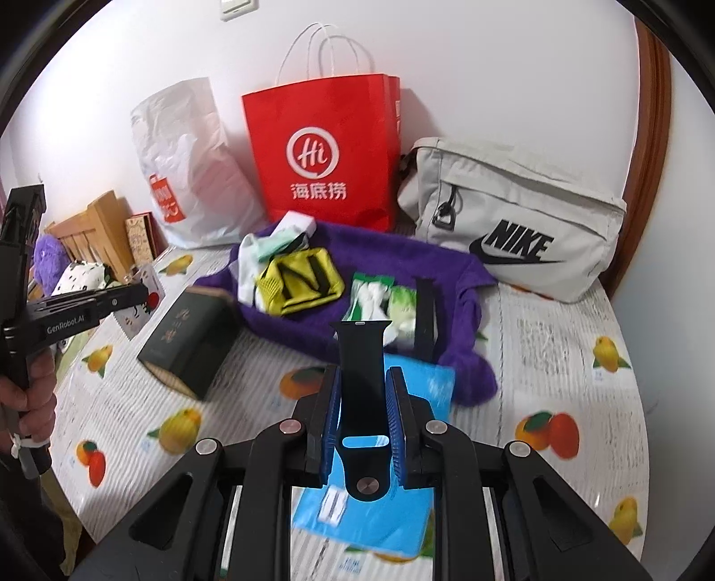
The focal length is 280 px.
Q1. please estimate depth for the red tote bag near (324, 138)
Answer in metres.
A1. 0.347

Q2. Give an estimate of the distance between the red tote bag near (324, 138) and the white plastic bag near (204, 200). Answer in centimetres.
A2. 22.5

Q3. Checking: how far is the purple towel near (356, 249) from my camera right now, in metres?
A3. 0.429

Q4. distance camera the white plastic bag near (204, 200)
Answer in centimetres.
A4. 38.7

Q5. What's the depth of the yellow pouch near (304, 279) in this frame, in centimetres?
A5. 33.7

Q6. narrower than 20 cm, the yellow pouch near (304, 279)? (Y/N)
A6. Y.

